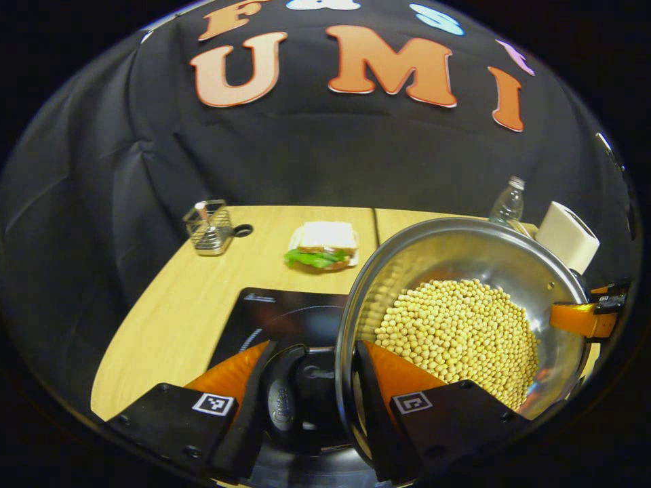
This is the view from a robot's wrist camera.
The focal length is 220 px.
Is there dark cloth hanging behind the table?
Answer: Yes, dark cloth hangs behind the table.
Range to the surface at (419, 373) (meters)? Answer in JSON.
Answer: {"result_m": 0.087}
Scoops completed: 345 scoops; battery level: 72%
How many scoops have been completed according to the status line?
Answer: 345 scoops
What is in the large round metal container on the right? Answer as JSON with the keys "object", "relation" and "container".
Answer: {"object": "small round beige beans", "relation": "in", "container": "large round metal container"}
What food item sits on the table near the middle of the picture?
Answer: A sandwich
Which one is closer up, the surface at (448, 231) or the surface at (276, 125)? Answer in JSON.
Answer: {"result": "surface at (448, 231)"}
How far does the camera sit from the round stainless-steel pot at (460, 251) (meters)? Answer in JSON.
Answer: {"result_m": 0.216}
